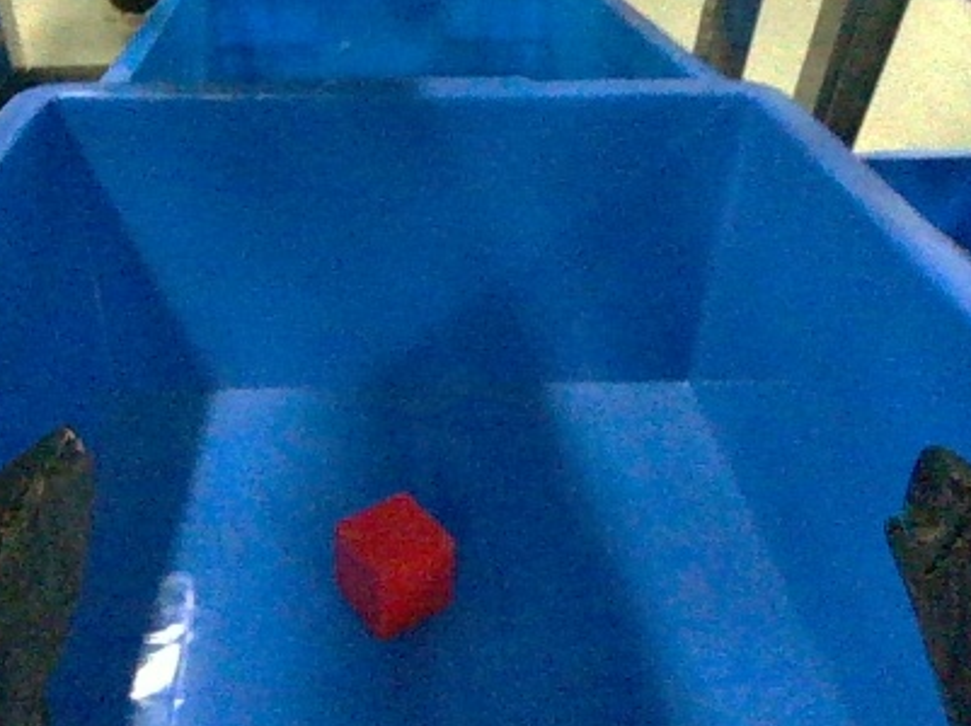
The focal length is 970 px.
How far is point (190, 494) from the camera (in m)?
0.46
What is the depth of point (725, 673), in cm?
37.7
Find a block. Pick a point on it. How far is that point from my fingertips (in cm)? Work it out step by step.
Where the fingertips would meet: pixel (493, 467), depth ≈ 10.1 cm
Block: pixel (395, 562), depth ≈ 37.7 cm
Forward = object depth - fingertip depth = 37.7 - 10.1 = 27.6 cm
Right of the fingertips ≈ -1.3 cm
Down from the fingertips ≈ 10.0 cm
Total distance = √(forward² + right² + down²) = √(27.6² + (-1.3)² + 10.0²) = 29.4 cm
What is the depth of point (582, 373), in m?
0.53
